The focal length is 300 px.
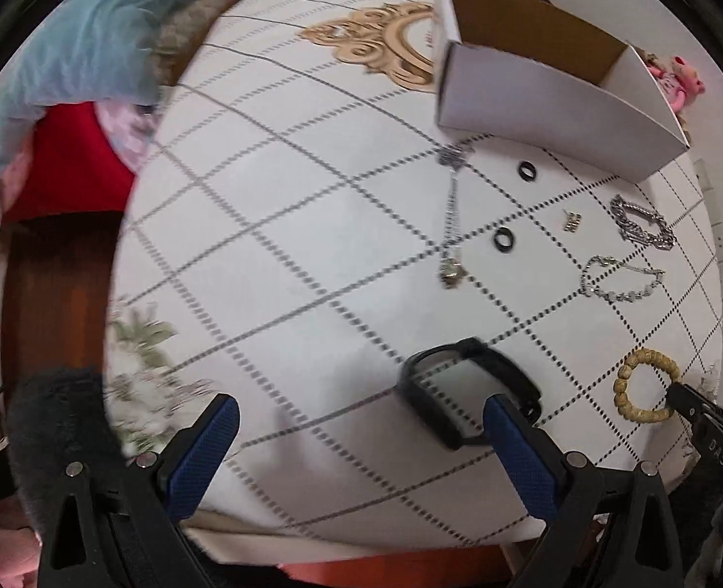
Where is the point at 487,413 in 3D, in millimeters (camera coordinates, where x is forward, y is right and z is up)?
(105, 51, -47)

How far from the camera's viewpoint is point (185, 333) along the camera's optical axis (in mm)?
158

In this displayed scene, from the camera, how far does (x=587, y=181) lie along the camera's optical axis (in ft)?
0.517

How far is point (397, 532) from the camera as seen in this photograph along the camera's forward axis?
13.2 centimetres

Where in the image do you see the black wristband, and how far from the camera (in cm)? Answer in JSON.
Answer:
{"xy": [470, 392], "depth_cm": 14.4}

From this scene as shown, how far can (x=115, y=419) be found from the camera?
0.497 ft

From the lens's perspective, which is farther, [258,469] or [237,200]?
[237,200]

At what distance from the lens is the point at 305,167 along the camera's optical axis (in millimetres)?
170

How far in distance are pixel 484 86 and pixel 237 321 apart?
0.192m

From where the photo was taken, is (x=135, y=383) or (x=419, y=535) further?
(x=135, y=383)

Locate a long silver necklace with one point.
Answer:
[452, 217]

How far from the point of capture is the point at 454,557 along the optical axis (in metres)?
0.129

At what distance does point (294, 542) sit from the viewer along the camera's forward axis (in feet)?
0.477

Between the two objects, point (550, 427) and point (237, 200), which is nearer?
point (550, 427)

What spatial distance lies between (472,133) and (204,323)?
205 mm

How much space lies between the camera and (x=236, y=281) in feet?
0.529

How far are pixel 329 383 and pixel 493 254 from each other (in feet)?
0.372

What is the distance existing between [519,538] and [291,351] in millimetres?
191

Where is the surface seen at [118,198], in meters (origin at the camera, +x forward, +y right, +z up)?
(0.415, -0.466, 0.192)
